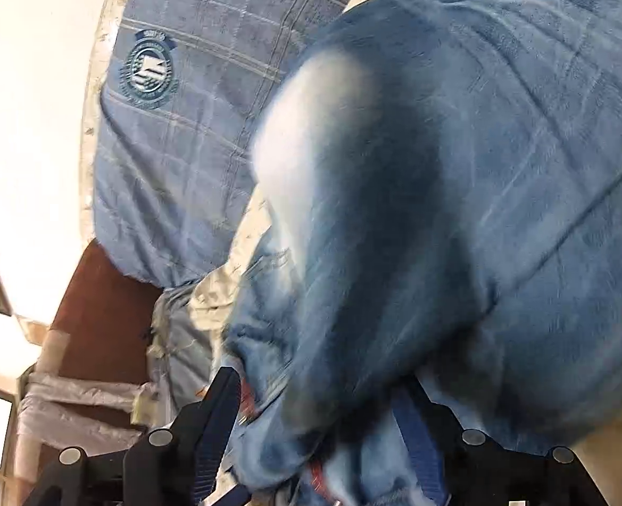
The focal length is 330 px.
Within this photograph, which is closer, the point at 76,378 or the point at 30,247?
the point at 76,378

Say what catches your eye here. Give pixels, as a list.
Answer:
- jeans (492, 216)

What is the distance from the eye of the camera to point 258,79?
455 mm

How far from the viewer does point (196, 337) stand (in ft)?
2.119

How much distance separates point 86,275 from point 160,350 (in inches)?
14.20

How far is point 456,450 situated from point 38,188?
124.4 cm

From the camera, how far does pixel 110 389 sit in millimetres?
622

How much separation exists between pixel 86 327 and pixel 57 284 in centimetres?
62.1

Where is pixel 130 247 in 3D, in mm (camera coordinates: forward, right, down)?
(750, -458, -22)

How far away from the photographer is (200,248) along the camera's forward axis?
26.92 inches

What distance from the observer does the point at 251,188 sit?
57.0cm

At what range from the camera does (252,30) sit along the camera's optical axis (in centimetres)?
40.8

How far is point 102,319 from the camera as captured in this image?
73.9 centimetres

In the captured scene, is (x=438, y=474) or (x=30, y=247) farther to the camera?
(x=30, y=247)

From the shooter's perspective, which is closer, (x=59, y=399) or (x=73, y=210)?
(x=59, y=399)

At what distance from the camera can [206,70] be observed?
45.9 cm

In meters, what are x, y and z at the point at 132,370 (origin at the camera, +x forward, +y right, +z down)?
(0.690, -0.445, 0.281)

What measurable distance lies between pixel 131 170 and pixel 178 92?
0.715 ft
